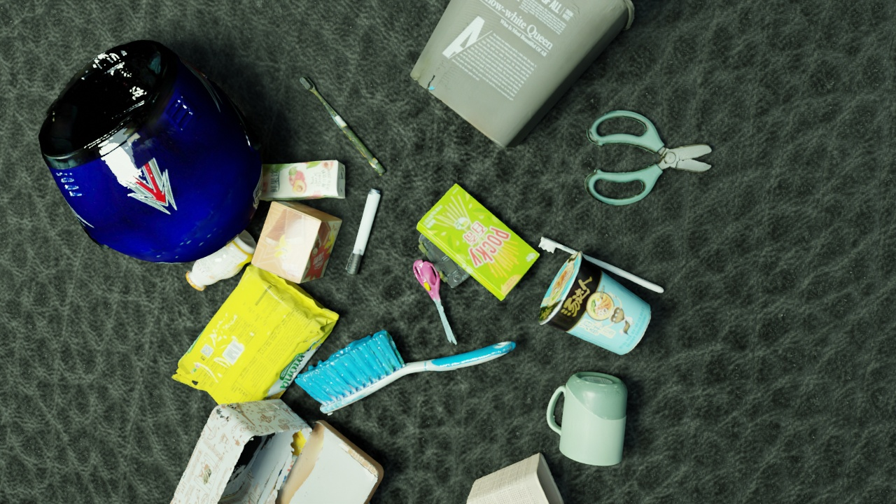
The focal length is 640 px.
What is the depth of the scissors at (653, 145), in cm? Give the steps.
Edge pixels: (596, 169), (710, 168)
Real size across the view ≈ 15.4 cm
Size in the image = √((710 − 596)² + (169 − 168)²) = 114 px
Depth = focal length × real size / size in the image = 640 × 15.4 / 114 = 86.5 cm
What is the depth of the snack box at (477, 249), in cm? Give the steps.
Edge pixels: (434, 205), (521, 279)
Real size across the view ≈ 15.8 cm
Size in the image = √((521 − 434)² + (279 − 205)²) = 114 px
Depth = focal length × real size / size in the image = 640 × 15.8 / 114 = 88.7 cm
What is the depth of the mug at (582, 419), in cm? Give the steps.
Edge pixels: (587, 371), (587, 464)
Real size across the view ≈ 12.8 cm
Size in the image = 464 − 371 = 93 px
Depth = focal length × real size / size in the image = 640 × 12.8 / 93 = 88.1 cm
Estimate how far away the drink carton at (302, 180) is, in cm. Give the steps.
Edge pixels: (261, 182), (345, 179)
Real size across the view ≈ 12.2 cm
Size in the image = √((345 − 261)² + (182 − 179)²) = 84 px
Depth = focal length × real size / size in the image = 640 × 12.2 / 84 = 93.0 cm
